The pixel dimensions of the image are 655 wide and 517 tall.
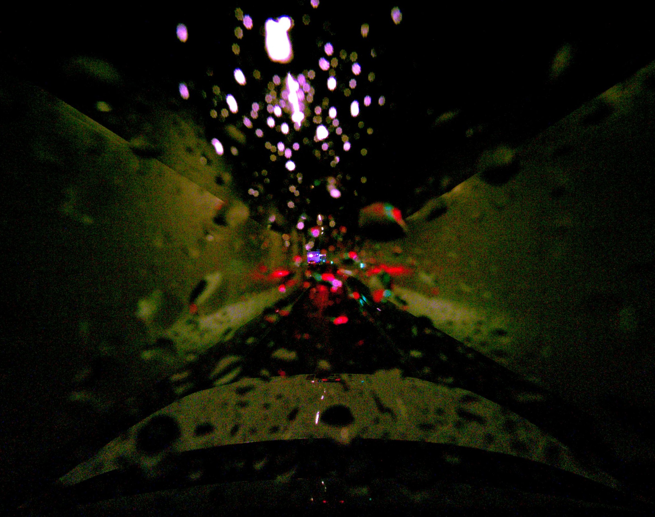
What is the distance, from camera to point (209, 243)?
5.50m

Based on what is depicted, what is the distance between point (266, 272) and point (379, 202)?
688 centimetres

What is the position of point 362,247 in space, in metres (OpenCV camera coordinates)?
(2.65, -0.87, 21.59)

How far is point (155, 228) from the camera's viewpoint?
3775 mm

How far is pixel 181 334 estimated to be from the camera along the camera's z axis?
429 cm

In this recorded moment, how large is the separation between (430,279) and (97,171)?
6.55 metres

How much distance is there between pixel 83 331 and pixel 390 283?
33.8ft

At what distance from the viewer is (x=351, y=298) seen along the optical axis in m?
13.5

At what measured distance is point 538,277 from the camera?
3.41 metres

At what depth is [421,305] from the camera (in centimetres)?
777

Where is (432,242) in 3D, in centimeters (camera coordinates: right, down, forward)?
(255, -37, 685)

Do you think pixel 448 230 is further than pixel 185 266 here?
Yes

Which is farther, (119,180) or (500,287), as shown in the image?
(500,287)

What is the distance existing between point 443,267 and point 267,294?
21.2ft

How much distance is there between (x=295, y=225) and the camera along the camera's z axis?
66.1 ft

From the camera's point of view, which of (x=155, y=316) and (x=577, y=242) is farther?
(x=155, y=316)

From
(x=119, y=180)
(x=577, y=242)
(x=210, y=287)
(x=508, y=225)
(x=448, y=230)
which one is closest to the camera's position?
(x=577, y=242)

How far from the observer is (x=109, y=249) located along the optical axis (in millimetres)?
2987

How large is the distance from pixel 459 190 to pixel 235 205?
205 inches

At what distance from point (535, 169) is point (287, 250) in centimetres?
1325

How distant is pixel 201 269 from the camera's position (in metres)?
5.07

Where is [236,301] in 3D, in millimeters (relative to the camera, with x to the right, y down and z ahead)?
(-2265, 1057, 6955)

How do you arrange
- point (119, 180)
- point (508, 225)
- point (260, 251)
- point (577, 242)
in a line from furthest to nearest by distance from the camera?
1. point (260, 251)
2. point (508, 225)
3. point (119, 180)
4. point (577, 242)
